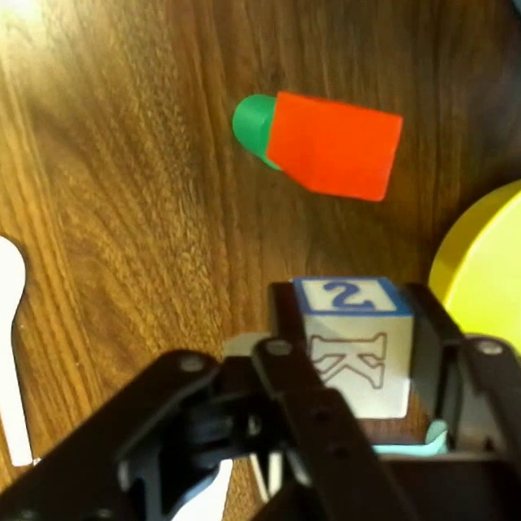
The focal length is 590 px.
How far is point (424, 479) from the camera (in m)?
0.09
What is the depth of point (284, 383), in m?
0.11
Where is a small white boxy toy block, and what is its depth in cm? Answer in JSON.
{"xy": [360, 369], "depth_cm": 15.5}
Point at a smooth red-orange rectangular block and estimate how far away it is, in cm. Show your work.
Location: (336, 146)
Edges: (322, 193), (341, 103)
Size in pixels = √((341 - 322)² + (193 - 103)²) = 92 px
Real size ≈ 3.1 cm
Depth = focal length · real size / size in pixels = 590 · 3.1 / 92 = 19.9 cm
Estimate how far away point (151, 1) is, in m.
0.28
